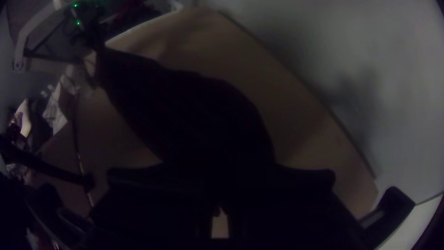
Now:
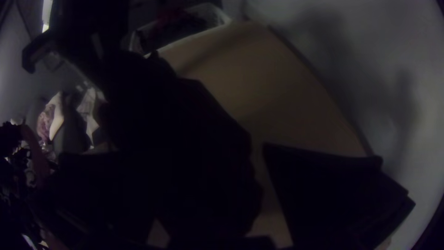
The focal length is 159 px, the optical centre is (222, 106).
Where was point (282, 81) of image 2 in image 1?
[224, 46]
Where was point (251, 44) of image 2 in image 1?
[198, 22]
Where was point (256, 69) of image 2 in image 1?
[202, 39]
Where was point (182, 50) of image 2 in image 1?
[138, 33]
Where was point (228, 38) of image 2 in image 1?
[178, 20]
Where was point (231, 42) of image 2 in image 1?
[181, 22]
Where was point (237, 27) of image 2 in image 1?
[188, 11]
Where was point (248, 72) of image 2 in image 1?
[194, 42]
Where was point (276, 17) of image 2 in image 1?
[224, 2]
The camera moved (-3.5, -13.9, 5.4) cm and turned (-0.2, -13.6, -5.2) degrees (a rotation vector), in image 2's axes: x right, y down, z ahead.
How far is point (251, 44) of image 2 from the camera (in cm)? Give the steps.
In image 1: (198, 22)
Lens distortion: too large to triangulate
Estimated depth: about 61.4 cm
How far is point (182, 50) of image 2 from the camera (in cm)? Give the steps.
In image 1: (138, 33)
Lens distortion: too large to triangulate
Estimated depth: about 64.5 cm
